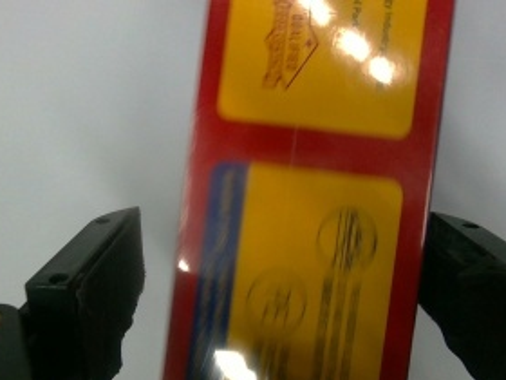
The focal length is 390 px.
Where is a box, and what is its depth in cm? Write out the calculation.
Location: (308, 181)
Opposite edges: (184, 202), (423, 231)
Size in pixels = √((423 − 184)² + (231 − 202)²) = 241 px
Actual size ≈ 4.4 cm
Distance from the camera = focal length × actual size ÷ size in pixels = 390 × 4.4 ÷ 241 = 7.1 cm
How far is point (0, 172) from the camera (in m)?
0.136
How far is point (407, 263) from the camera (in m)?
0.072
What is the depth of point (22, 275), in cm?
13.8
